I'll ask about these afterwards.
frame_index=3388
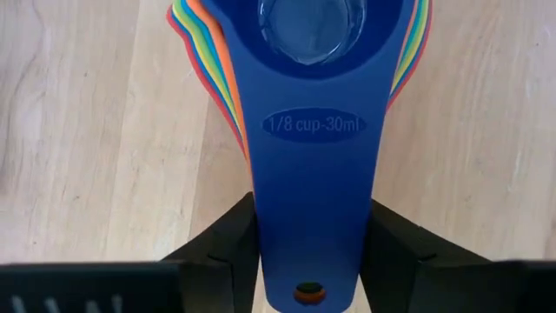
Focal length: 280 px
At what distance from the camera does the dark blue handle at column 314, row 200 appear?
Roughly 7.8 cm
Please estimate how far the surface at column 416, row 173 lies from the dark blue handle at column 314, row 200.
Roughly 9.2 cm
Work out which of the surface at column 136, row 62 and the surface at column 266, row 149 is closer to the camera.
The surface at column 266, row 149
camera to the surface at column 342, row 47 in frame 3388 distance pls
Roughly 6.4 cm
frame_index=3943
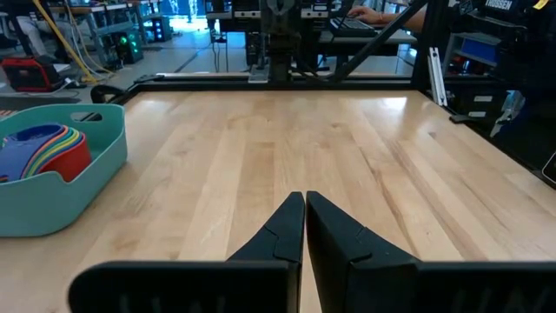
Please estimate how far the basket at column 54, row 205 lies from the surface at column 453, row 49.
Roughly 431.4 cm
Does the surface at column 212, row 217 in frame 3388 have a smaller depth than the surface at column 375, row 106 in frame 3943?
Yes
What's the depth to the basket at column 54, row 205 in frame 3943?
Roughly 28.6 cm
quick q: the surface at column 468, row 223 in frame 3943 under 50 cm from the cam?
Yes
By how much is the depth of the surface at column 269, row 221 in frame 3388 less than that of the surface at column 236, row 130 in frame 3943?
44.5 cm
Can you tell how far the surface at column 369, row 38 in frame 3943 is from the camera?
Roughly 102.4 cm
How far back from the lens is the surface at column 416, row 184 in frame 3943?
Roughly 37.9 cm
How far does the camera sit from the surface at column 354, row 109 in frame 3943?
Roughly 61.2 cm
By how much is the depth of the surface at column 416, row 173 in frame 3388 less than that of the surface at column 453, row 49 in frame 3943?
339.8 cm
